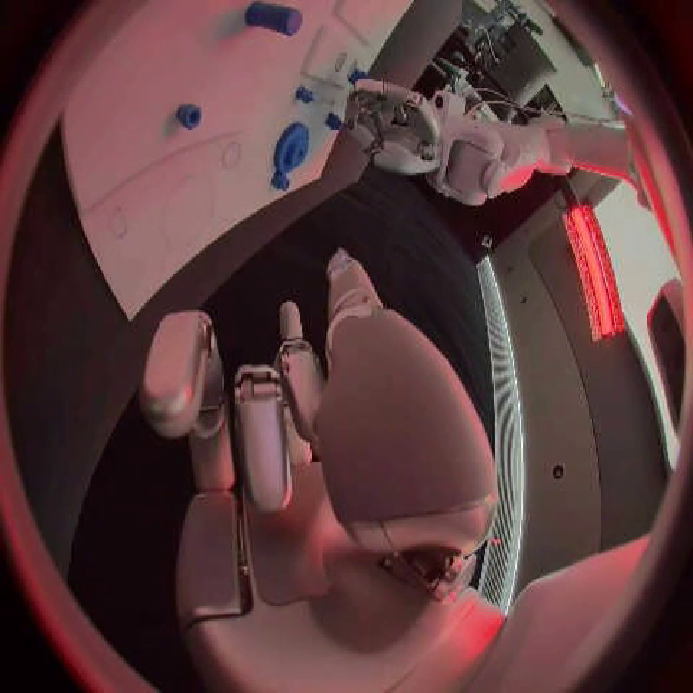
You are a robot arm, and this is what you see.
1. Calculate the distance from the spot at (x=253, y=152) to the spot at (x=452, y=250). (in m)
2.38 m
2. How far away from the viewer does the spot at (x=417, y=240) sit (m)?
1.58 m
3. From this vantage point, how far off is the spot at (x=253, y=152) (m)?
0.16 m
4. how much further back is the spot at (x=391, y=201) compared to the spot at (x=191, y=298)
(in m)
1.42 m
